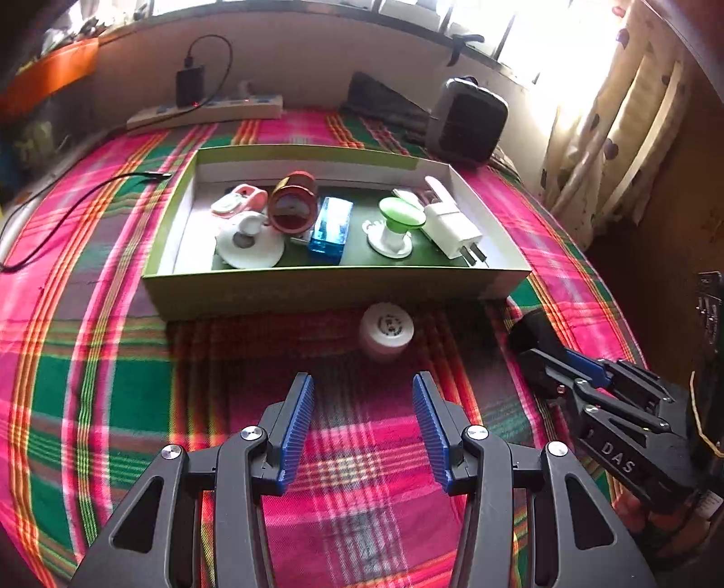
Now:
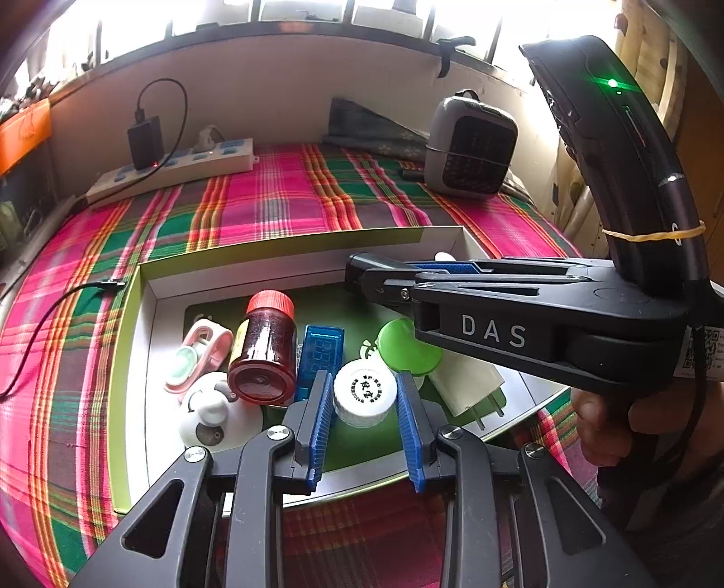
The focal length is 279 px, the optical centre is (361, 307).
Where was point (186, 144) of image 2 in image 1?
[225, 92]
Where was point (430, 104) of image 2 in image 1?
[436, 86]
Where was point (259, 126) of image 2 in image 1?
[289, 88]
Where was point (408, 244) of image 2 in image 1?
[406, 170]
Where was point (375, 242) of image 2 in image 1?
[382, 163]
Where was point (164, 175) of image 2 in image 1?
[204, 112]
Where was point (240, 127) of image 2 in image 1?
[272, 87]
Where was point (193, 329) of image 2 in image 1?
[237, 188]
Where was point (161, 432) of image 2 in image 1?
[192, 258]
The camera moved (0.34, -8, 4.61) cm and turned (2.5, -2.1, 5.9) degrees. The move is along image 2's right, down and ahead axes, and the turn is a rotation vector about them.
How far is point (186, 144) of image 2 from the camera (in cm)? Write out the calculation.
Match in image 1: (225, 92)
Lens distortion: too large to triangulate
Depth by eye: about 32.3 cm
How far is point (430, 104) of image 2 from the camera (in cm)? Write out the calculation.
Match in image 1: (436, 86)
Lens distortion: too large to triangulate
Depth by eye: about 38.6 cm
